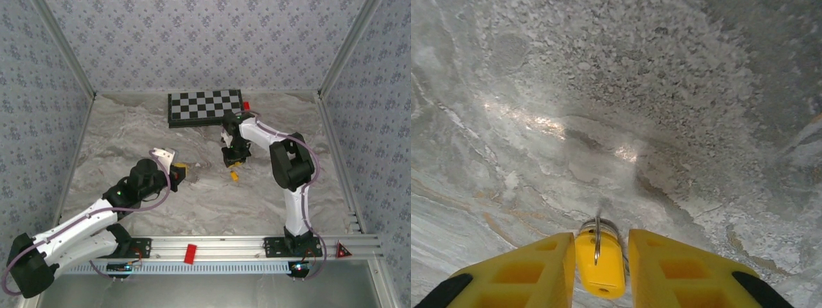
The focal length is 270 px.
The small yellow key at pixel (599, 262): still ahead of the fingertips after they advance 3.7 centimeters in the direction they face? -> Nope.
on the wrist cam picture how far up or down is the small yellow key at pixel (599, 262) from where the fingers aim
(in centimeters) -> I'd say 2.9 centimeters down.
